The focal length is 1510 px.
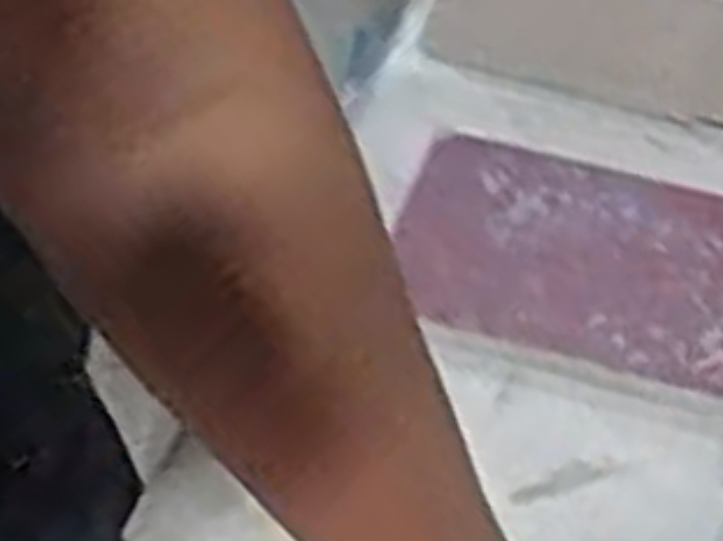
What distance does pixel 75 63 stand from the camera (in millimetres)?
329

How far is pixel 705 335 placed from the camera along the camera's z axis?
0.584 m

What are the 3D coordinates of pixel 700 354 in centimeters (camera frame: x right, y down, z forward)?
(13.2, 3.3, 58.1)

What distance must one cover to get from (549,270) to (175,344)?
26.0 cm

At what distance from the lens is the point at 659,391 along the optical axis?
0.581m

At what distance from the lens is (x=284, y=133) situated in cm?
34.8

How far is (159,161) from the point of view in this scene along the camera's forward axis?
0.341m

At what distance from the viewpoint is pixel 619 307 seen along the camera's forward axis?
23.51 inches

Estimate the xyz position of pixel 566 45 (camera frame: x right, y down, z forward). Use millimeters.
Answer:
(92, -103, 682)

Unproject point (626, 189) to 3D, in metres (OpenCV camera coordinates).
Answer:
(0.111, -0.034, 0.628)

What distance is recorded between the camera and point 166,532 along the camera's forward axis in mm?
612

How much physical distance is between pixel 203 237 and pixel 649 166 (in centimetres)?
33.3

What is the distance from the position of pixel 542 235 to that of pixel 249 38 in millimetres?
306

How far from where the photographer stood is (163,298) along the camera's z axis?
37.1 centimetres

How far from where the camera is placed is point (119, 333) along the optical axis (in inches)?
15.41
